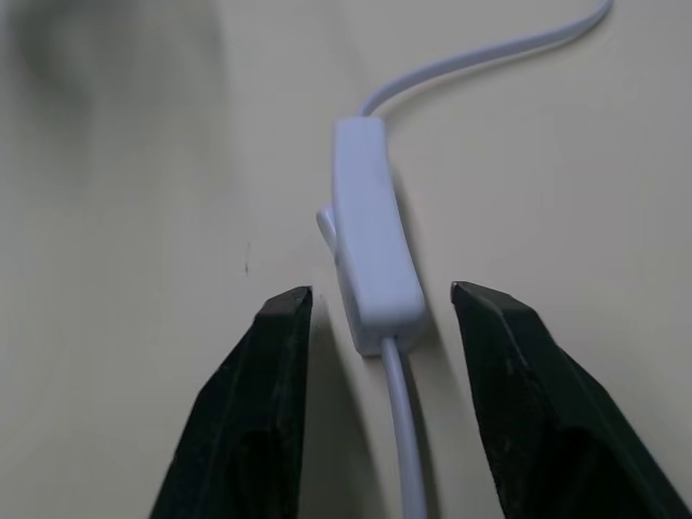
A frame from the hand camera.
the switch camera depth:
99 millimeters
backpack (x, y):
not in frame
